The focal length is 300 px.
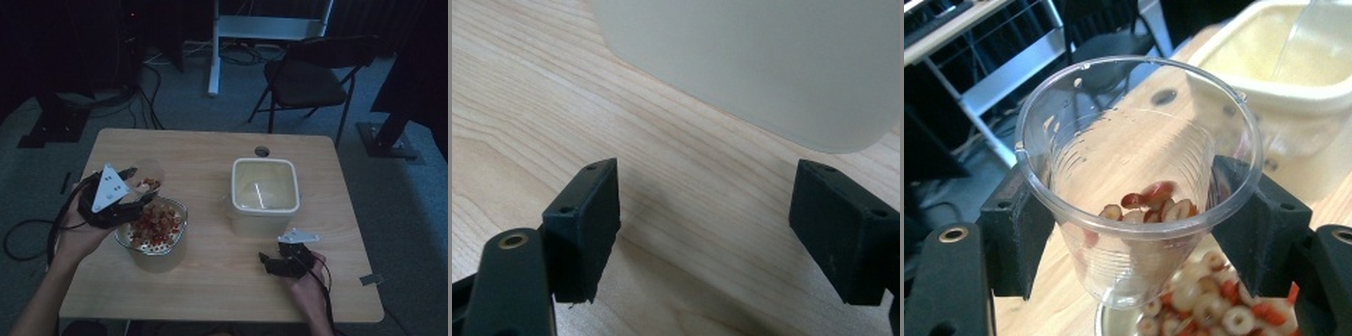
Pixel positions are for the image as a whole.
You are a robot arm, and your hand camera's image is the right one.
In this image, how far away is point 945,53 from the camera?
163.8cm

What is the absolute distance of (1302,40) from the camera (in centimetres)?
36.3

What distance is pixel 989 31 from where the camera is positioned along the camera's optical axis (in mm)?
1793

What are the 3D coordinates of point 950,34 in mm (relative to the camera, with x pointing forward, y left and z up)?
(1212, 745, 563)

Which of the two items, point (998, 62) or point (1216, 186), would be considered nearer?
point (1216, 186)

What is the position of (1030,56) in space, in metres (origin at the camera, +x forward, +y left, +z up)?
(1.864, 0.615, 0.701)

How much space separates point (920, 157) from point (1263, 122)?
5.802 ft

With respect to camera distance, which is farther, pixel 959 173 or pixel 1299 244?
pixel 959 173

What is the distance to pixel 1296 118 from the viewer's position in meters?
0.26

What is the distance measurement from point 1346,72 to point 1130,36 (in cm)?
104.2

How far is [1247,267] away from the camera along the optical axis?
8.7cm

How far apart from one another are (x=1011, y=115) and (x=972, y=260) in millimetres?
2268

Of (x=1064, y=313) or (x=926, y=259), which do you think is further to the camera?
(x=1064, y=313)

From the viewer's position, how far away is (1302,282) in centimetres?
7.5

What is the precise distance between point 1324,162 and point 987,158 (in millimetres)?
1917

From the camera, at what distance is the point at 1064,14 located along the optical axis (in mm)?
888

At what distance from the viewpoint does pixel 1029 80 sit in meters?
2.19

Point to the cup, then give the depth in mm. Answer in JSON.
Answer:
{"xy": [1135, 140], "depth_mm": 131}
